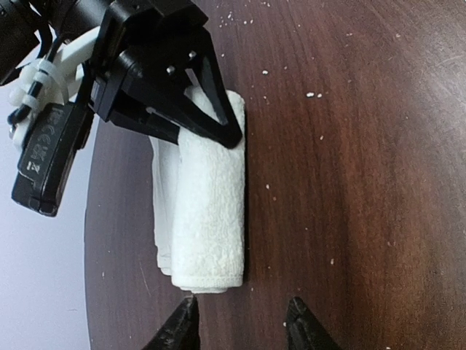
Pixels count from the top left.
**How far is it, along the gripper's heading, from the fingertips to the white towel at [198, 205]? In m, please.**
0.054 metres

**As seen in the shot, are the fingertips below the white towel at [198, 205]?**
yes

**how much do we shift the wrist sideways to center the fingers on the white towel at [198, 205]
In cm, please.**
left by 2.4 centimetres

